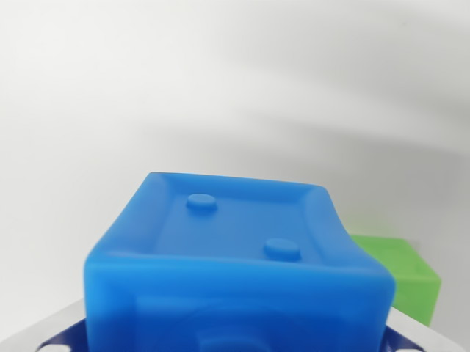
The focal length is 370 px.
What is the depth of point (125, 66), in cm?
23.2
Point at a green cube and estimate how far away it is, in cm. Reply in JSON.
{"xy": [418, 284], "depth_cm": 21.8}
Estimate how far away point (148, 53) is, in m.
0.229
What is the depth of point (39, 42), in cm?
22.8
